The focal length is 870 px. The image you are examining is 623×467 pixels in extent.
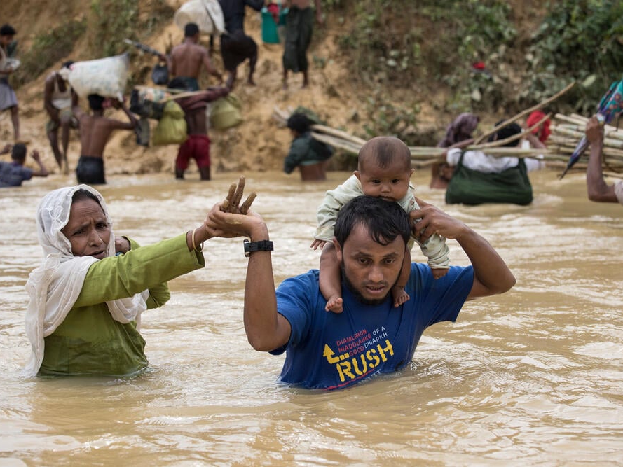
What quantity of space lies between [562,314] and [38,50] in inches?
567

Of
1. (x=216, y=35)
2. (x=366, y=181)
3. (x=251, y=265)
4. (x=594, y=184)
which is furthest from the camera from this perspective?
(x=216, y=35)

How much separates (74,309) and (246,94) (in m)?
10.9

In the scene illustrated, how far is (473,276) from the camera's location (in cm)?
309

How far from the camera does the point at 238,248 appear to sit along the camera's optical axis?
6.45 m

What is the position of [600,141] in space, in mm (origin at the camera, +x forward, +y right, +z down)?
(5999, 2012, -638)

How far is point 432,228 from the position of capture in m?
2.85

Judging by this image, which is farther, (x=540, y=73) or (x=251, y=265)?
(x=540, y=73)

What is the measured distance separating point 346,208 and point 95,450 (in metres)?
1.09

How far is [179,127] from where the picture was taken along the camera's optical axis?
11.0 meters

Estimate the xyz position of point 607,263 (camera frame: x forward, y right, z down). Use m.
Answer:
(5.39, 1.85, 0.19)

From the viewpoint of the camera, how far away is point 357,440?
2392mm

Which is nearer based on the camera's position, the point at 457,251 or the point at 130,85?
the point at 457,251

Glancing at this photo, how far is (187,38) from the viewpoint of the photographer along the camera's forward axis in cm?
1171

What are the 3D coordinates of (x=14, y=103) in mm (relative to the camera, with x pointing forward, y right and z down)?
(13336, -4565, -1992)

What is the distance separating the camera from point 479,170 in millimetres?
8416

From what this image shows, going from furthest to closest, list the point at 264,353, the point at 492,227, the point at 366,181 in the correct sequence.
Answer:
1. the point at 492,227
2. the point at 264,353
3. the point at 366,181

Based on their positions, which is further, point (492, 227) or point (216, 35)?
point (216, 35)

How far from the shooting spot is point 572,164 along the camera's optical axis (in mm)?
7064

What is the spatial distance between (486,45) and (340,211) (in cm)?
1195

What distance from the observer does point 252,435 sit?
247cm

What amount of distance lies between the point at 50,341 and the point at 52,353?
0.16ft

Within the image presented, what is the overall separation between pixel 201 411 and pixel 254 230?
0.62m
